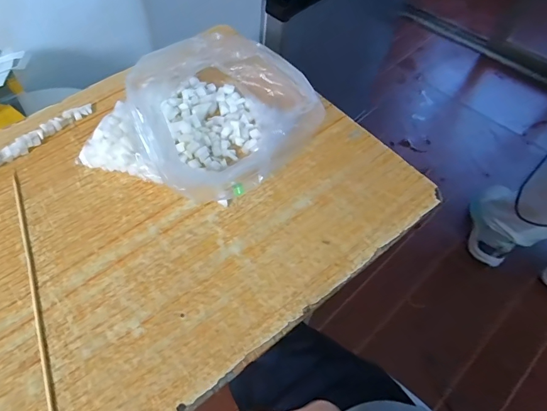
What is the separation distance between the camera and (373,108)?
143.4 centimetres

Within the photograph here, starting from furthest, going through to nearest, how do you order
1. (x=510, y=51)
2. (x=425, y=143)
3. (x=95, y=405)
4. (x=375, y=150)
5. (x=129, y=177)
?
1. (x=510, y=51)
2. (x=425, y=143)
3. (x=375, y=150)
4. (x=129, y=177)
5. (x=95, y=405)

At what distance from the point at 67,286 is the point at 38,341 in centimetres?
5.2

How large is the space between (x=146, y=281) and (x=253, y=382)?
10.25 inches

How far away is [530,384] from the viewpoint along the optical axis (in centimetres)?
130.6

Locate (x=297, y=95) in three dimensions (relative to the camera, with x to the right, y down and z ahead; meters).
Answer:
(0.026, -0.134, 0.455)

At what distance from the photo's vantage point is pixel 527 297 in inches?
52.33

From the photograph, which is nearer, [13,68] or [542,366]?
[13,68]

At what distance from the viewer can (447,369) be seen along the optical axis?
4.443 feet

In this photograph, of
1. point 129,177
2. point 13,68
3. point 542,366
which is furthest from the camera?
point 542,366

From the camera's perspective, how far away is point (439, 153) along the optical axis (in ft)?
5.073

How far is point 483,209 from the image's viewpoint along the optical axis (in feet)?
4.223

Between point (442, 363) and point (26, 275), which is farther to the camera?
point (442, 363)

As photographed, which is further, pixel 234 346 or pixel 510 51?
pixel 510 51

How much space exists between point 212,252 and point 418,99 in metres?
1.638

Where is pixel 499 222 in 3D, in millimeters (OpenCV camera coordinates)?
(628, 37, 1224)

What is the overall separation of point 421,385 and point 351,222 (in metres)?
1.153

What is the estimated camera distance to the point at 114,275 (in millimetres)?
365

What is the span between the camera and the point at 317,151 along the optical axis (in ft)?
1.532

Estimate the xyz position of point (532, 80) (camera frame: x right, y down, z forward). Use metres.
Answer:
(1.256, -0.639, 2.073)

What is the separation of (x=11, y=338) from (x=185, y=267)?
0.565 ft

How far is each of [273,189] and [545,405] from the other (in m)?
1.274

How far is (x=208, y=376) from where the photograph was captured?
0.334 m
